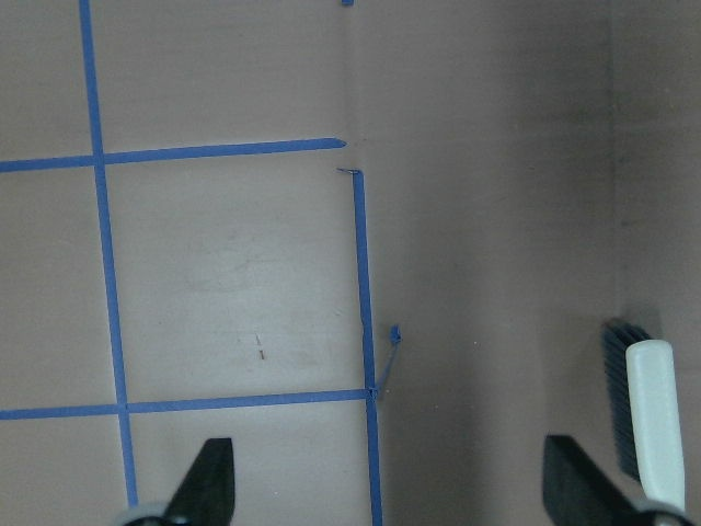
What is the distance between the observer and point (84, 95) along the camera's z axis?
1.547ft

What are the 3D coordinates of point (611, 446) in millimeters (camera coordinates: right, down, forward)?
(251, 176, 492)

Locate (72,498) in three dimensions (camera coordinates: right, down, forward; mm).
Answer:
(-277, 230, 500)

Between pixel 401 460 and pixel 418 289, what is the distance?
0.168 m

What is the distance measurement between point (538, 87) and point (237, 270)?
328 mm

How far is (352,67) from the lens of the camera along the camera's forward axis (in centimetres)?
46.8

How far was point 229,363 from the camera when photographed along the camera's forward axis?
0.489 m

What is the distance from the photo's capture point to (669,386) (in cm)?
42.8

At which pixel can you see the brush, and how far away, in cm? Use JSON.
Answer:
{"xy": [648, 411], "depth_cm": 43.0}

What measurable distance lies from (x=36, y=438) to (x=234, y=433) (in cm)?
19.5

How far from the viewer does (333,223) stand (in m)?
0.478

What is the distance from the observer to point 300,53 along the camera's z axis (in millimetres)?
467

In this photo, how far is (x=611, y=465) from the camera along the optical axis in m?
0.493

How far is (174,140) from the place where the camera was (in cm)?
47.4

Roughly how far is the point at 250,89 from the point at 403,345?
28.0 centimetres
